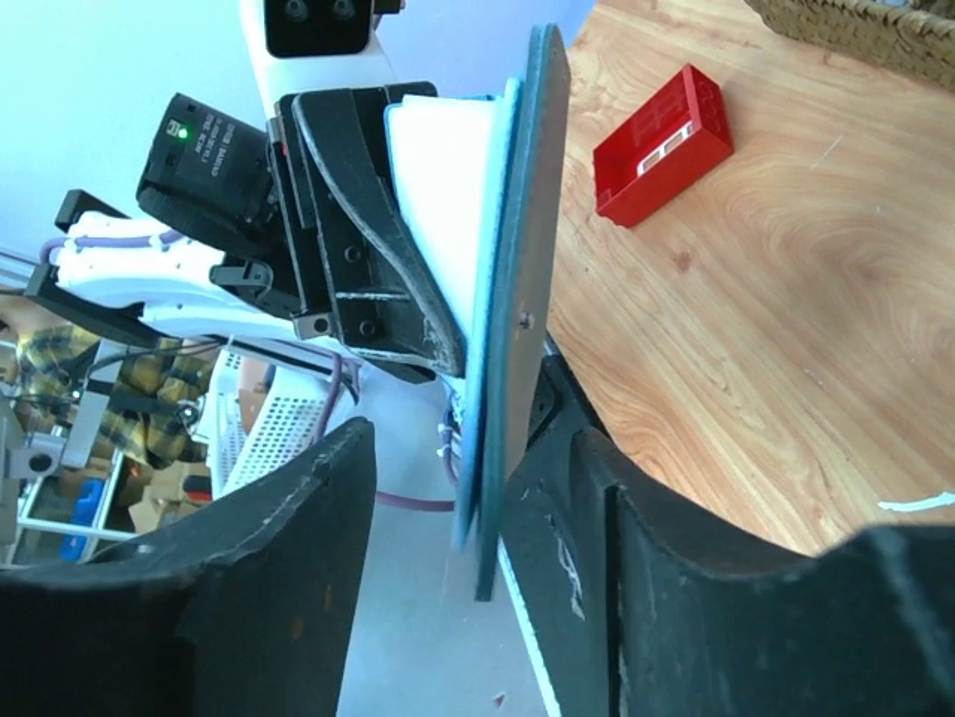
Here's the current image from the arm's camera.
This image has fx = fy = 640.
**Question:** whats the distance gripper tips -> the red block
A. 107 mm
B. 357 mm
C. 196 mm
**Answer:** B

